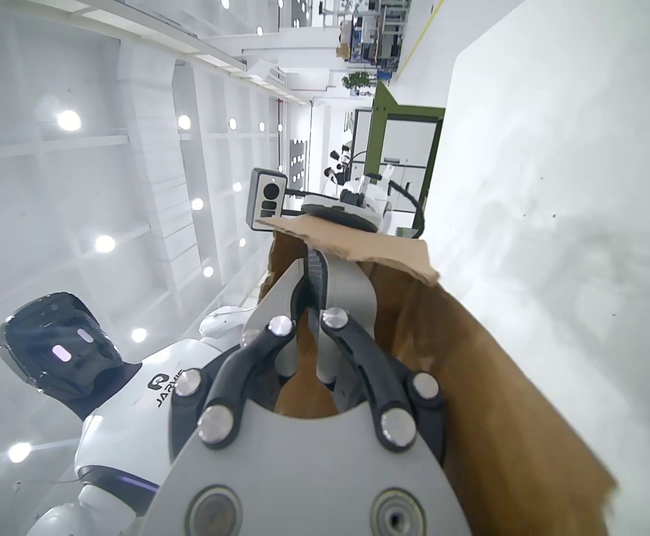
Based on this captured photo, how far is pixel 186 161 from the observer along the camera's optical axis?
3.77 meters

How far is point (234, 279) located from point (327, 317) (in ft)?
16.89

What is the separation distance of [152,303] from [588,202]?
15.196ft

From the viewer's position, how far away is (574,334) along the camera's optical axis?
0.19 metres

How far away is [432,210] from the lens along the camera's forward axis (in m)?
0.58

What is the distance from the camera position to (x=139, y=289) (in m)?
3.47

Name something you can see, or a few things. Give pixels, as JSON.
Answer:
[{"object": "carton", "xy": [457, 355]}]

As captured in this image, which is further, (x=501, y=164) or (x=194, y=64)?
(x=194, y=64)

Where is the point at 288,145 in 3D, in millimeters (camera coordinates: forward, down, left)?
(5233, -2202, 857)

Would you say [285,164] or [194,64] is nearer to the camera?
[194,64]

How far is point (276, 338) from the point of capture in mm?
81

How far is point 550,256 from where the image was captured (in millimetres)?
230

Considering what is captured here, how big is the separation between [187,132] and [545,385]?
178.56 inches

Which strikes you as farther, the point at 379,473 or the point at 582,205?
the point at 582,205

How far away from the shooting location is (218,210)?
13.848 feet

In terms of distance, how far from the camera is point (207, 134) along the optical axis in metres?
3.72

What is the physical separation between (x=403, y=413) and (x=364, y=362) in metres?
0.02

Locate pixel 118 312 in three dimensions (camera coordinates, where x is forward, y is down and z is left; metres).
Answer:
(3.227, 0.935, 2.988)
